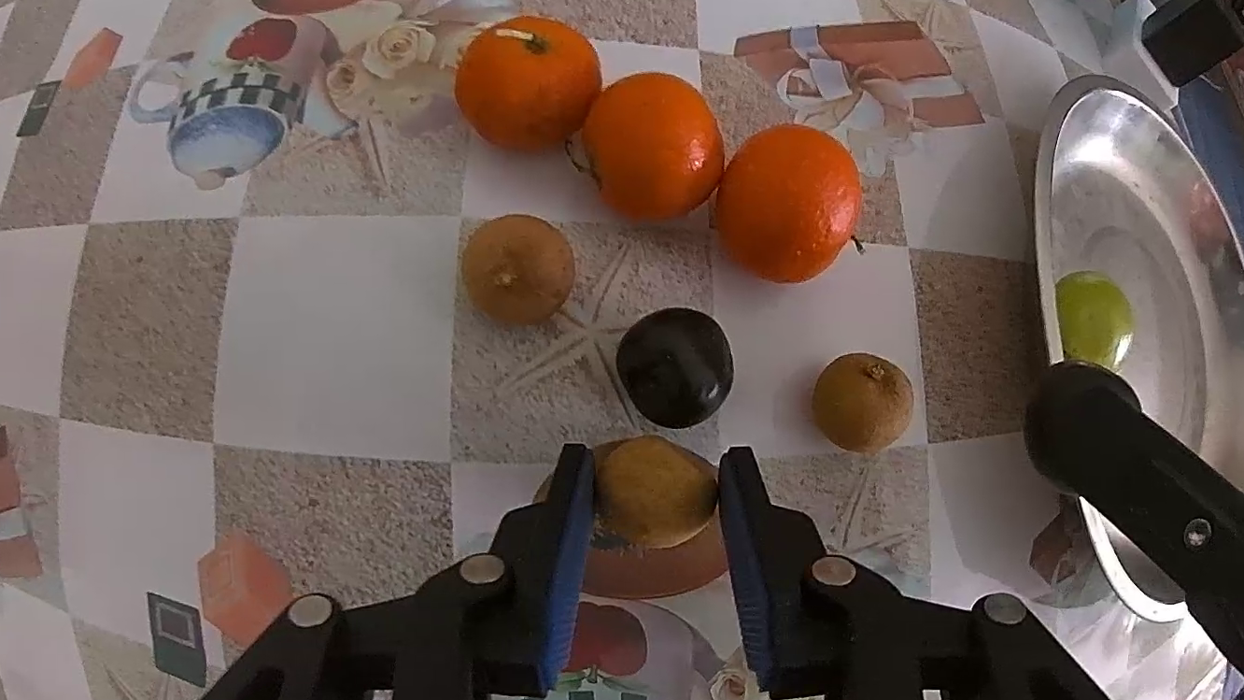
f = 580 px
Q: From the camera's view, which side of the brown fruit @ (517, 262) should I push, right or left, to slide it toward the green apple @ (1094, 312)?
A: Left.
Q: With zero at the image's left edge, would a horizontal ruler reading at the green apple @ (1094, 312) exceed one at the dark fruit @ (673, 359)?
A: Yes.
